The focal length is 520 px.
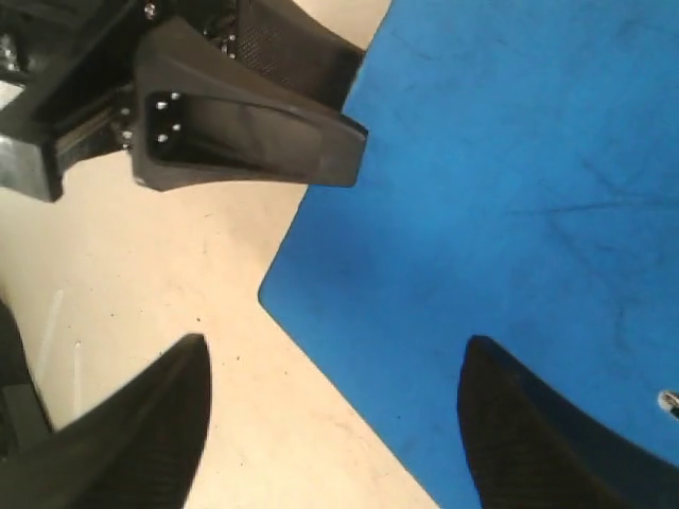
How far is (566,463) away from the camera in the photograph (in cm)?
7.1

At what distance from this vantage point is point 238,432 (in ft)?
0.905

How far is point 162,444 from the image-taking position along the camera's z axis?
0.294 ft

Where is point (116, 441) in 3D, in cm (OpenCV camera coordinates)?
(-3.1, 3.0, 7.5)

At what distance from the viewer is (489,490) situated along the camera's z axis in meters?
0.101

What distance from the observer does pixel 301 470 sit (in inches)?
9.35

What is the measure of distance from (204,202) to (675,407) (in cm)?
26.2

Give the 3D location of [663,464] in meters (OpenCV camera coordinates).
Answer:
(0.044, 0.031, 0.071)

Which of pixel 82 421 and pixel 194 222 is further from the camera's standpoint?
pixel 194 222

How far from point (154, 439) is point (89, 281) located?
40.4 centimetres

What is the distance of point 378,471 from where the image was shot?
0.207 metres

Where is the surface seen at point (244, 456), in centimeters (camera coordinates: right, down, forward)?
(-4.8, 11.4, 26.9)

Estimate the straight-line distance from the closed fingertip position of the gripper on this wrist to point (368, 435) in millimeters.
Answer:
105

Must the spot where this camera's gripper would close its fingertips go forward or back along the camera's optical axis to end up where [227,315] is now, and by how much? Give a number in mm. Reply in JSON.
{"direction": "forward", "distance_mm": 174}

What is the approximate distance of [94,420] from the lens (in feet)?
0.264

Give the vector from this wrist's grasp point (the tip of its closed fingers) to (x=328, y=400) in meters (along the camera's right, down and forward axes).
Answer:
(-0.004, 0.042, 0.110)

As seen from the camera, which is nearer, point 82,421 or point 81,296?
point 82,421

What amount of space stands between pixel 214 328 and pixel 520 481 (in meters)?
0.238

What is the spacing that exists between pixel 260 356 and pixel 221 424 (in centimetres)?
5.1

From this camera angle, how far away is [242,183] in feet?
0.961

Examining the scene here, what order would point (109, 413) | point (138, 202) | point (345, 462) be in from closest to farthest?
point (109, 413), point (345, 462), point (138, 202)

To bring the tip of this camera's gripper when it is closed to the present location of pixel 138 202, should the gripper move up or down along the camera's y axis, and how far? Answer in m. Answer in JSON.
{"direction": "up", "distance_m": 0.055}

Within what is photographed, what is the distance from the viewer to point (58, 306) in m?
0.495

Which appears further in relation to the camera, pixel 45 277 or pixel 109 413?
pixel 45 277

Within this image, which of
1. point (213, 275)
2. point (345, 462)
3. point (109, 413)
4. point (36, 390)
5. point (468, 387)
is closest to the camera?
point (109, 413)

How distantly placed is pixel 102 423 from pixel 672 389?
0.126 m

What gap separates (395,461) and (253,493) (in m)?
0.096
